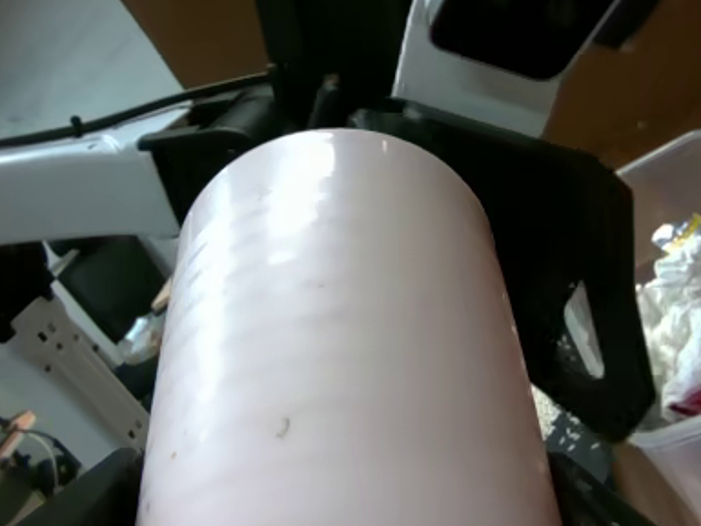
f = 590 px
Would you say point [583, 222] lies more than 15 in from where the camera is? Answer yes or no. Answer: No
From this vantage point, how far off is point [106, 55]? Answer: 229 cm
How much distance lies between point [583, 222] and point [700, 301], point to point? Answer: 39 cm
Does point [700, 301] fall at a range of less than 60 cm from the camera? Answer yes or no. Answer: Yes
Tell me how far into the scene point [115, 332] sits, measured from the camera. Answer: 233 cm
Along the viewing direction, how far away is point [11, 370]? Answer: 41 cm
